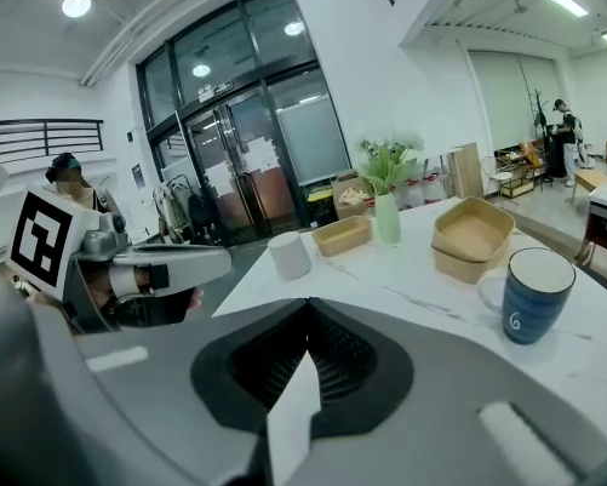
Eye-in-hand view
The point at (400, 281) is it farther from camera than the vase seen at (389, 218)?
No

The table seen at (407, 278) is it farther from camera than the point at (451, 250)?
Yes

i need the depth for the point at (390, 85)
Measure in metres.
Roughly 1.78 metres.

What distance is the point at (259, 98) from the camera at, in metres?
2.32 metres from the camera.

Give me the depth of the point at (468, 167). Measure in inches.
That's 80 inches.

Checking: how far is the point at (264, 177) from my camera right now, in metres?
2.85 metres.

